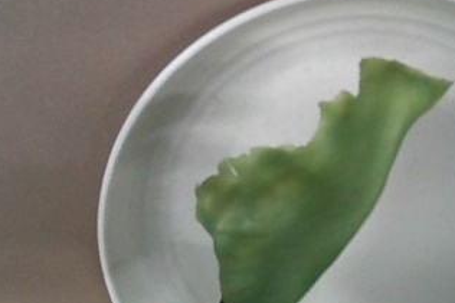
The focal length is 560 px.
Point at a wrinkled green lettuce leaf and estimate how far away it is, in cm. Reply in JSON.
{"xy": [281, 209], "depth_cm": 11.8}
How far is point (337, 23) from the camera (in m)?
0.19
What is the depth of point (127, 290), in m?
0.22
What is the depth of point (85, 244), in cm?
23.5
